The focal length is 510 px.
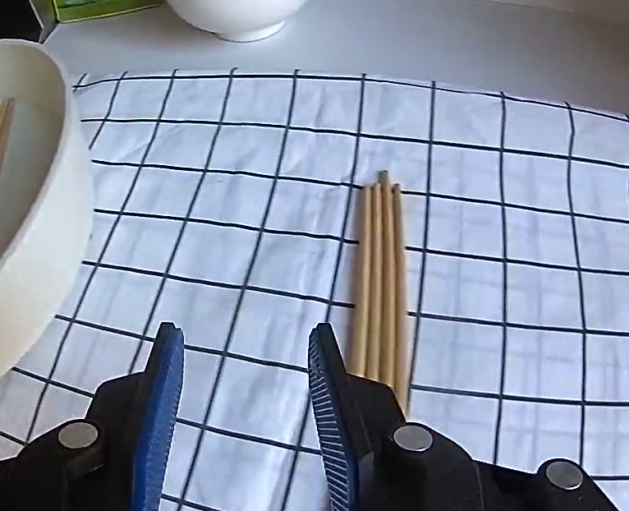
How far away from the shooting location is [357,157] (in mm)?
315

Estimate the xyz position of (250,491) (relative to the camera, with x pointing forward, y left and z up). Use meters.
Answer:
(0.216, 0.027, -0.110)

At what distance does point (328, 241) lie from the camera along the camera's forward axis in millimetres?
285

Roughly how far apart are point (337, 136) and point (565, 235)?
0.157 metres

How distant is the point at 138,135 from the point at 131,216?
0.230 ft

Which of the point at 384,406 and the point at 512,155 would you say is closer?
the point at 384,406

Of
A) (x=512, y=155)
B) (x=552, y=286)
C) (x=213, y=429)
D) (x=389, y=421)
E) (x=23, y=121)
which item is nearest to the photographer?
(x=389, y=421)

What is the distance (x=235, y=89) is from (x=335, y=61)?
3.50 inches

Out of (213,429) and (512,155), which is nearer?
(213,429)

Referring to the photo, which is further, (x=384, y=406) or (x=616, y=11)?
(x=616, y=11)

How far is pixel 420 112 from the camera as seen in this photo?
0.312m

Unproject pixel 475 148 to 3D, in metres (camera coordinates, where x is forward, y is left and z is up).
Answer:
(0.307, -0.104, 0.066)

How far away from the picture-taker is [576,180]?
293 millimetres

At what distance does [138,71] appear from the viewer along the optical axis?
35.9 centimetres

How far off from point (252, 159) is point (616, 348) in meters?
0.248

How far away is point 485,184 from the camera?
300 millimetres

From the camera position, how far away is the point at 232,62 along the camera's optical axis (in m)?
0.383

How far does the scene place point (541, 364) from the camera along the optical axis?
23.9 cm

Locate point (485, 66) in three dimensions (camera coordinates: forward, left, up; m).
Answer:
(0.366, -0.140, 0.146)

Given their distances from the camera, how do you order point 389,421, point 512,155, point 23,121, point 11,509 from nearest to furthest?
point 11,509
point 389,421
point 512,155
point 23,121

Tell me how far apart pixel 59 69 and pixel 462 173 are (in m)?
0.258

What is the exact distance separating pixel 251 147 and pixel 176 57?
0.143 m

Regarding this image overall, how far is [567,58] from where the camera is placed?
0.368 m
